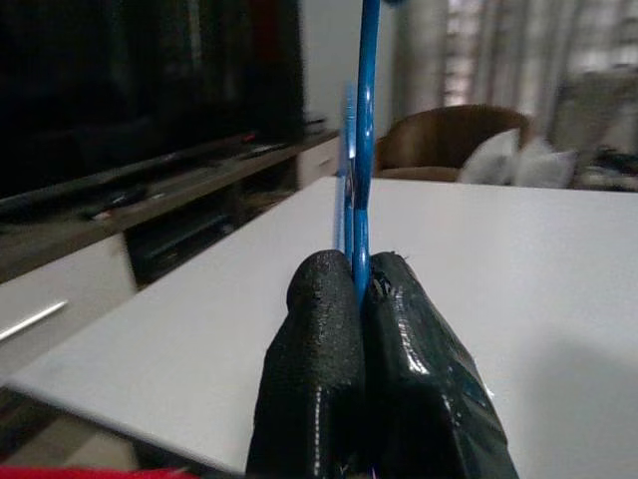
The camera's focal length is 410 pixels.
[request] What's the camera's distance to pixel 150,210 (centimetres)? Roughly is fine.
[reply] 108 centimetres
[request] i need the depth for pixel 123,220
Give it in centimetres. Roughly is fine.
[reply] 100 centimetres
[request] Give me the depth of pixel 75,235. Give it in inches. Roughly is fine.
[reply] 35 inches
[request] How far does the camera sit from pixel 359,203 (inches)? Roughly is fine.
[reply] 4 inches
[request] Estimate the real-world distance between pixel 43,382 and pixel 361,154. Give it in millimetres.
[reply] 396 millimetres
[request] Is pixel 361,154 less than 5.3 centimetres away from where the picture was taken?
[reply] No
